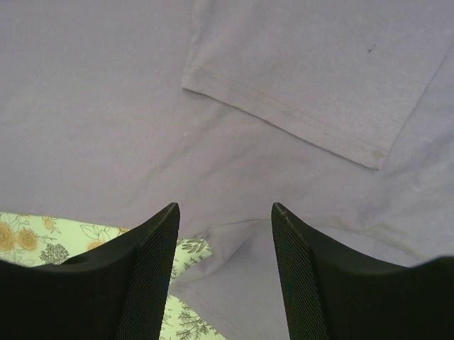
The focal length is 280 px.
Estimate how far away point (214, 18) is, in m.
0.241
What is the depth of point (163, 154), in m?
0.273
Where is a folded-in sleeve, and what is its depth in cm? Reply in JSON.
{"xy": [312, 85], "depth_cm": 23.0}
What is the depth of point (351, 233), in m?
0.241
